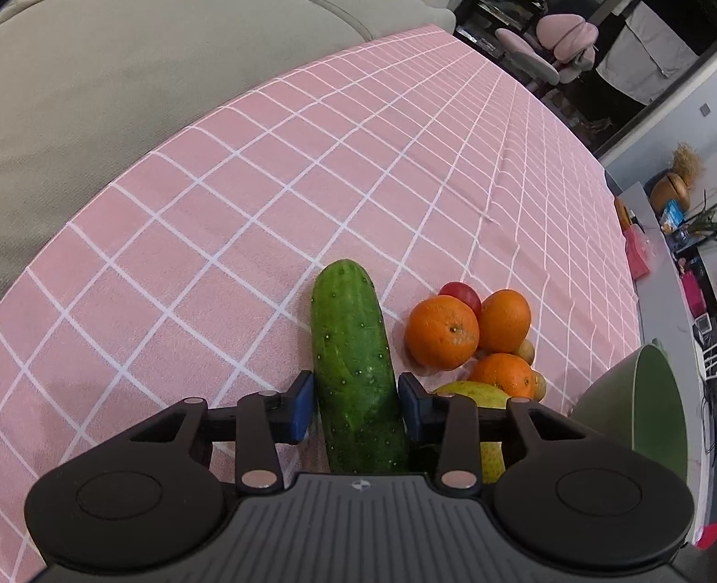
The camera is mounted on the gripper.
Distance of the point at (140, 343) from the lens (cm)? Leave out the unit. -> 14.1
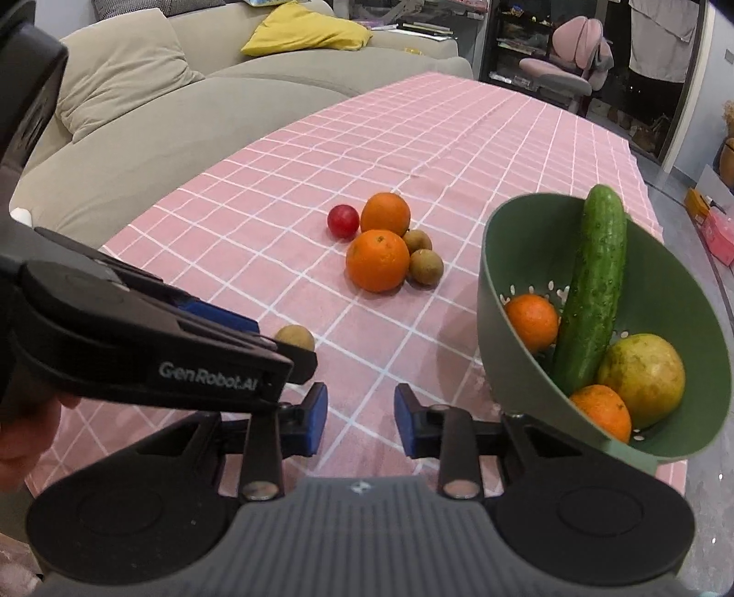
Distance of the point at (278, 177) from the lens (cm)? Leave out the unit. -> 36.1
